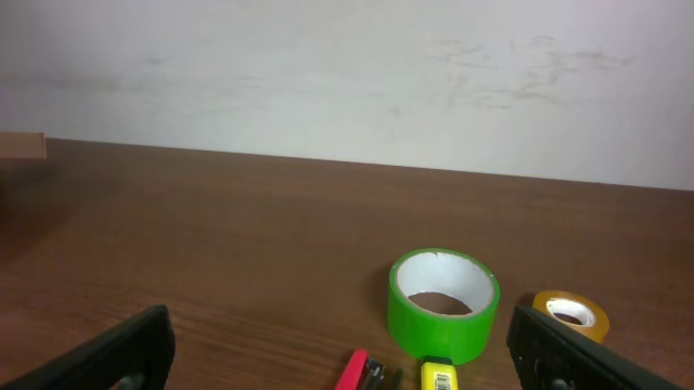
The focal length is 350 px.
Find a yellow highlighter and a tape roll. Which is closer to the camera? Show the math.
Yellow highlighter: pixel (435, 369), depth: about 25.8 cm
Tape roll: pixel (435, 270), depth: about 33.2 cm
Comparison: 25.8 < 33.2
Closer: yellow highlighter
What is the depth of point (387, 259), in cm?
39.8
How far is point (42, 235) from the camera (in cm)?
45.4
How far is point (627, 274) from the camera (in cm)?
36.8
